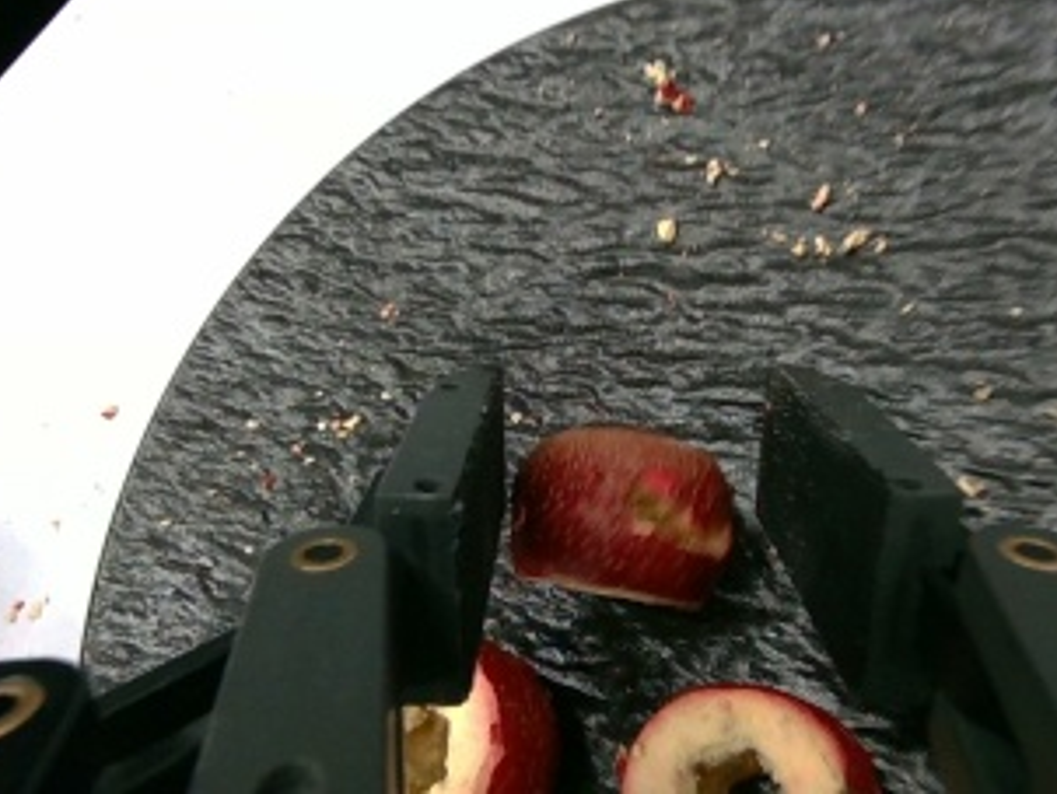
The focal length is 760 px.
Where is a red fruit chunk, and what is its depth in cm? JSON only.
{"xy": [621, 501], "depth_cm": 8.6}
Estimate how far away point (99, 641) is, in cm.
14.1
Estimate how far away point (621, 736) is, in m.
0.11
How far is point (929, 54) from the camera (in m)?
0.13
